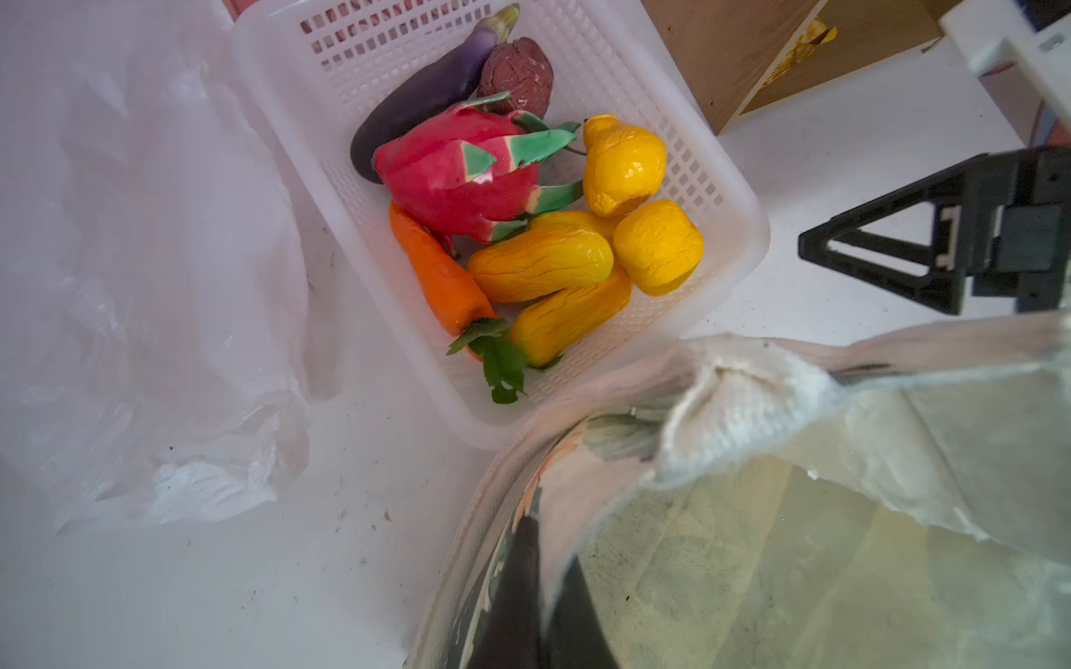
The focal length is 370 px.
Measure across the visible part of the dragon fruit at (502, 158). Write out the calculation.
Real size ~ 15.3 cm
Endpoints: (405, 209), (572, 123)
Apparent size = sqrt((572 - 405)**2 + (209 - 123)**2) = 188 px
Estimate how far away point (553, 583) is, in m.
0.071
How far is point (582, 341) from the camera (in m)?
0.310
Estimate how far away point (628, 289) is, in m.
0.308
